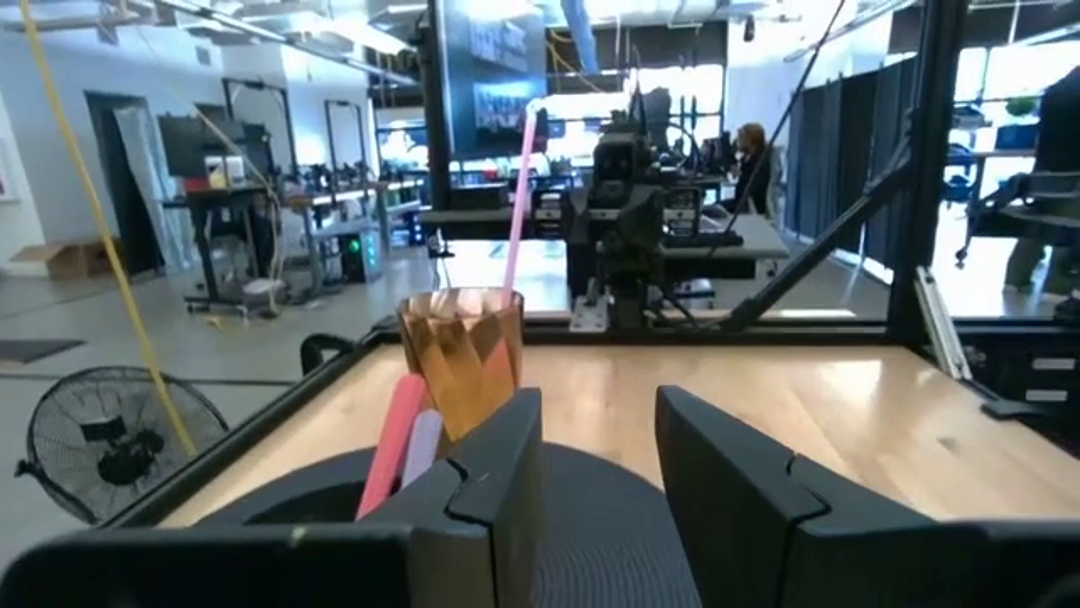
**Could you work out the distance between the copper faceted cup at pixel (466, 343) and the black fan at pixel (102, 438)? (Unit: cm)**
about 166.7 cm

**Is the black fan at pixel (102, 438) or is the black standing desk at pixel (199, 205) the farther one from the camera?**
the black standing desk

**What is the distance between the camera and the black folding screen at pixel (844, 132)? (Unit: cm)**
about 474.4 cm

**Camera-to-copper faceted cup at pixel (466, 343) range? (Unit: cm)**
about 35.9 cm

